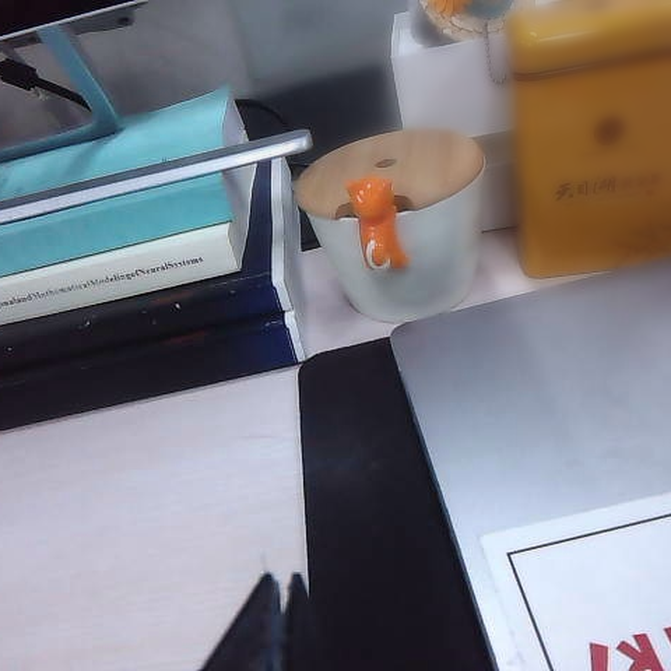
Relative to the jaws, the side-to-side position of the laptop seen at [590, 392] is eleven centimetres right.
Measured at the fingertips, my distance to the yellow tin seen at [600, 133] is thirty centimetres.
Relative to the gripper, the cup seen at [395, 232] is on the right.
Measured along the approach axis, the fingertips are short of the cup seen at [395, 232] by twenty-three centimetres.
